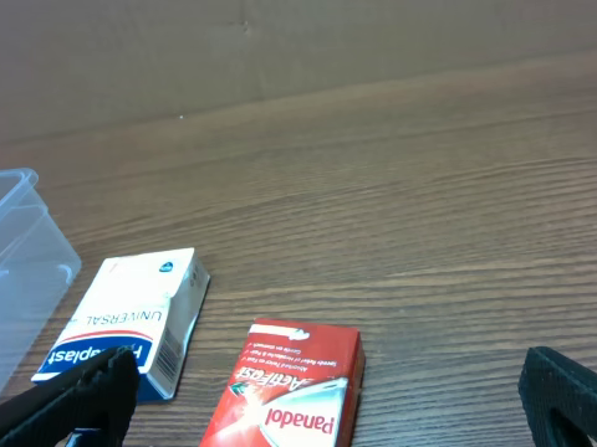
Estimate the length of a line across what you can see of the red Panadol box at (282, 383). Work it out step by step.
Actual size ~ 7.3 cm
Endpoints: (228, 383), (360, 383)
Size in pixels = 360 - 228 = 132 px
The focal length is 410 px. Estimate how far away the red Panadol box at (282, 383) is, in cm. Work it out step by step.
Depth = focal length * actual size / size in pixels = 410 * 7.3 / 132 = 22.7 cm
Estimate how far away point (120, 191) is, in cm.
47.0
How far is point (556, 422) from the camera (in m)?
0.081
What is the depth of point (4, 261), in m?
0.288
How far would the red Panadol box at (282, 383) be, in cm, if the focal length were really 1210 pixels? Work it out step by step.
Depth = focal length * actual size / size in pixels = 1210 * 7.3 / 132 = 66.9 cm
